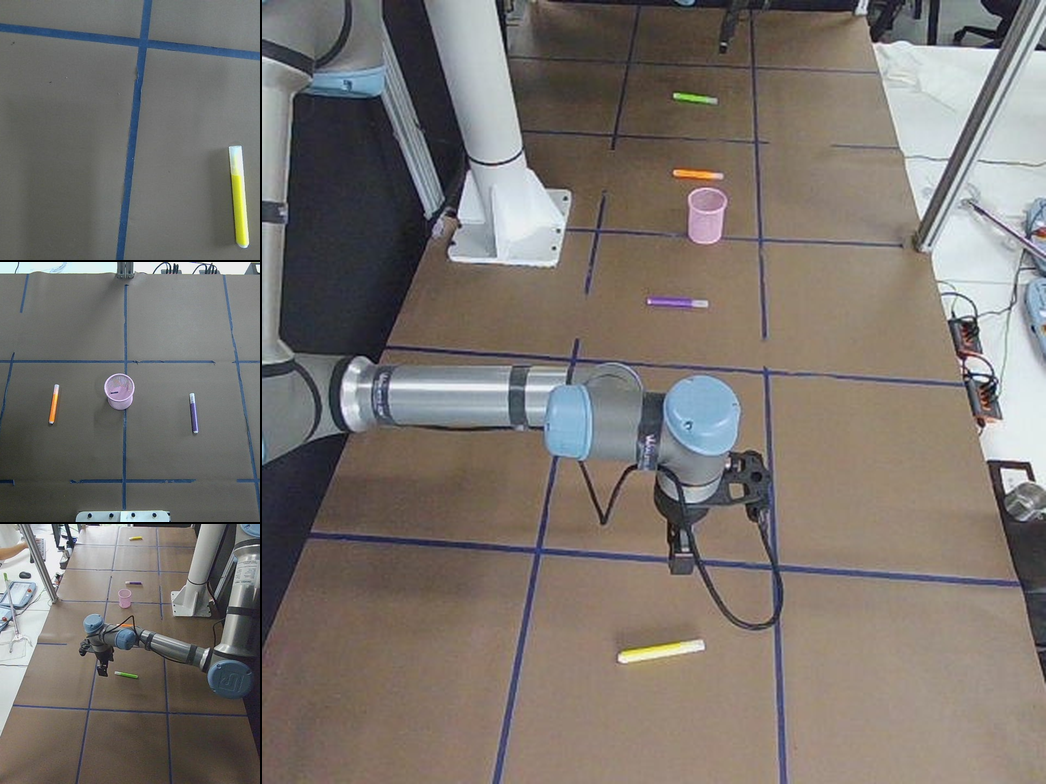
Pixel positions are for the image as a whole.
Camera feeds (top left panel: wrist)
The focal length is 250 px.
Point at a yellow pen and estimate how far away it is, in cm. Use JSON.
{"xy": [238, 197], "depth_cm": 31.6}
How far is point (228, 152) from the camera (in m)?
0.324
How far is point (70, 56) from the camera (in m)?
0.312
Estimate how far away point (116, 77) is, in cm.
31.5
